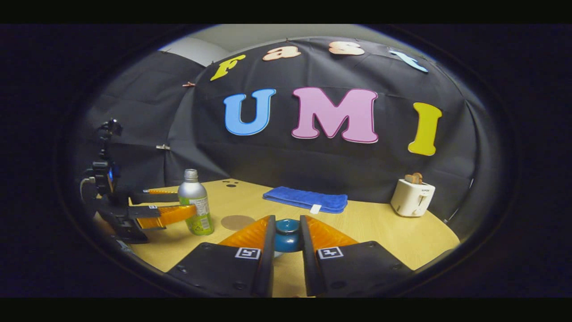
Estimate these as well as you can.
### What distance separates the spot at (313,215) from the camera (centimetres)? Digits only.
44

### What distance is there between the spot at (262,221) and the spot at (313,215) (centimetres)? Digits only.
35

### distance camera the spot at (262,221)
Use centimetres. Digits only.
13

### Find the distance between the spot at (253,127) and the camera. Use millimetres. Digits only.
626

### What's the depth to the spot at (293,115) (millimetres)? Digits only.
538

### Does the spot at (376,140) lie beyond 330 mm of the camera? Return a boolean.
True

